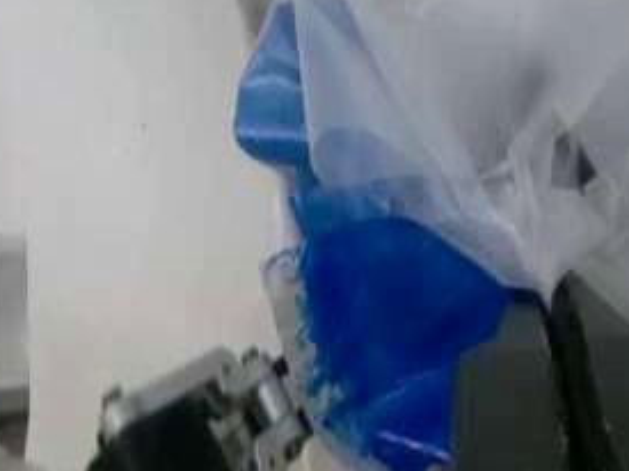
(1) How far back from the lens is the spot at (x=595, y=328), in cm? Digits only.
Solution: 11.1
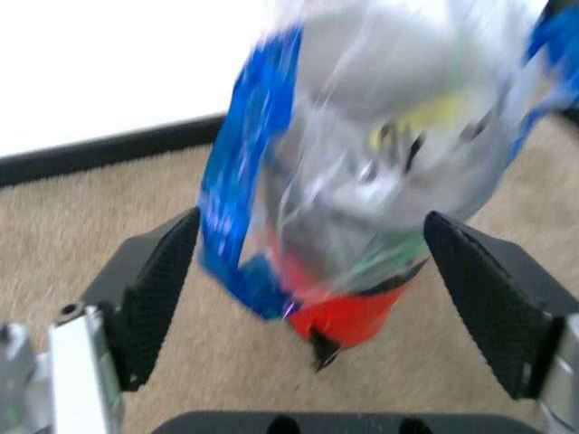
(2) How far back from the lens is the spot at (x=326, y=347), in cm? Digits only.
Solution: 39.4
